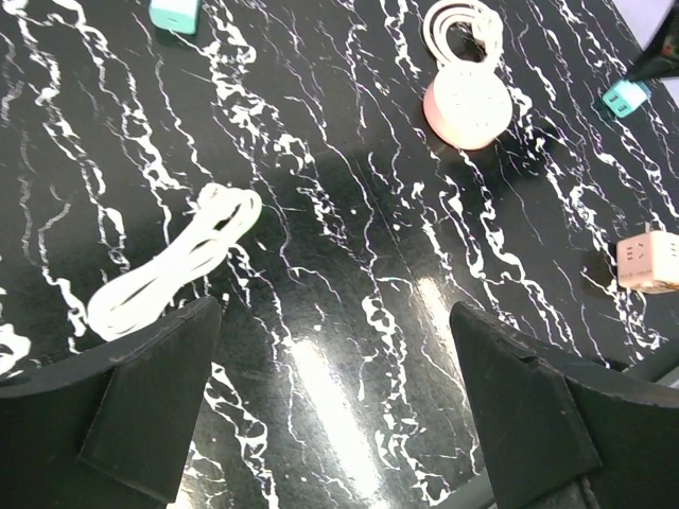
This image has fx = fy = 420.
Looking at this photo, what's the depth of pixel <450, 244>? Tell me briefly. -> About 0.454 m from the camera.
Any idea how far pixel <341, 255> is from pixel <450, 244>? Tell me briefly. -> The distance is about 0.125 m.
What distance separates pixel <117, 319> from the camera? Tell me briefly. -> It's roughly 0.330 m from the lens.
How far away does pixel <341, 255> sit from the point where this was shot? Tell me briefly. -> Pixel <341, 255> sits about 0.419 m away.
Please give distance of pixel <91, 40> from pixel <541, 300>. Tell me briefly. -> I'd say 0.548 m.
